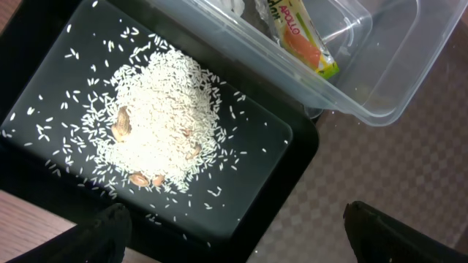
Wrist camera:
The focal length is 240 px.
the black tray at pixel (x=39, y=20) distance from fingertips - 23.3 cm.
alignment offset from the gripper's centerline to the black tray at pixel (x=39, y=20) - Left by 16.5 cm / up by 6.9 cm.
